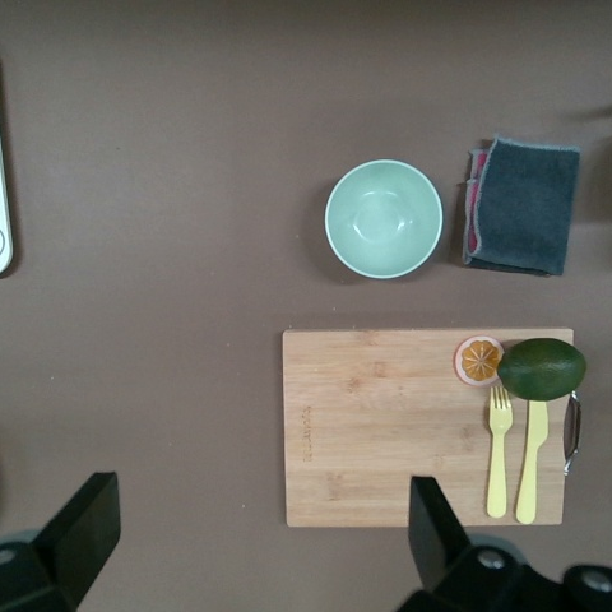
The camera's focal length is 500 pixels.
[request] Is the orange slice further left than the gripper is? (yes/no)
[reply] No
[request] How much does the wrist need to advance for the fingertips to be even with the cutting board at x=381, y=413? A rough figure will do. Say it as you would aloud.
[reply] Forty centimetres
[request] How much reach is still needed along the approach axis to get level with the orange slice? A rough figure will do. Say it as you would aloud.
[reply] Thirty-nine centimetres
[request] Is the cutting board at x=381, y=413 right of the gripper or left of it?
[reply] Right
